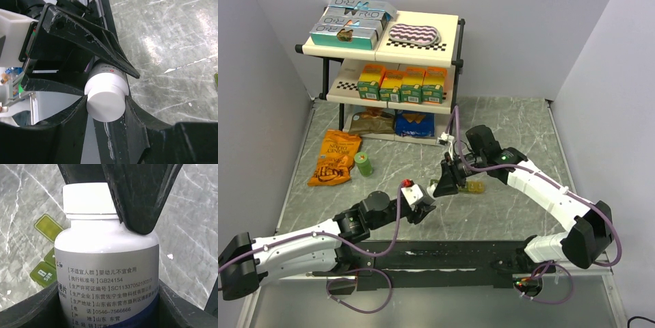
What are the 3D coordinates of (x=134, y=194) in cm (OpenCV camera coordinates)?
(1.0, -1.9, 8.6)

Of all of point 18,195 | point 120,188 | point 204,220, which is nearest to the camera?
point 120,188

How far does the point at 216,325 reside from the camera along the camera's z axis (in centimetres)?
7.2

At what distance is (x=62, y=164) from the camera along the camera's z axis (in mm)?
108

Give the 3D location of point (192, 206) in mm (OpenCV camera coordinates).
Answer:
(142, -67, 380)

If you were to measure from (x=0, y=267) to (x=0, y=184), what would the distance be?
183 millimetres

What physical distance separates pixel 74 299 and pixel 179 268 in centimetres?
26.0

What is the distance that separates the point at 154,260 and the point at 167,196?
0.090ft

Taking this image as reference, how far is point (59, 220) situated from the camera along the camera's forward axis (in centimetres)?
39.5

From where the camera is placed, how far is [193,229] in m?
0.357

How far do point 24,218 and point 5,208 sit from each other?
4.8 centimetres

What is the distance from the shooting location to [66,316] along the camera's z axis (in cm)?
10.2

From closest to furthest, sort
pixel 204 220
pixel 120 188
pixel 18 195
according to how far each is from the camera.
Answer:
pixel 120 188 < pixel 204 220 < pixel 18 195

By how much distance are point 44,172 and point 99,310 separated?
16.73 inches

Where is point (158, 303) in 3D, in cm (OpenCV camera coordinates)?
(2.5, 2.9, 11.2)

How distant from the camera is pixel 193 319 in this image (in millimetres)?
79

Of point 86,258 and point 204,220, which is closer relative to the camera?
point 86,258

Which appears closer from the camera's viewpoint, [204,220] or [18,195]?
[204,220]

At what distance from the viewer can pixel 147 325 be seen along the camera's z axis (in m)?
0.100

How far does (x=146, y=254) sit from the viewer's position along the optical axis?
92 millimetres

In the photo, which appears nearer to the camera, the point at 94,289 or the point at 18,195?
the point at 94,289

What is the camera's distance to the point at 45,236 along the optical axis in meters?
0.343
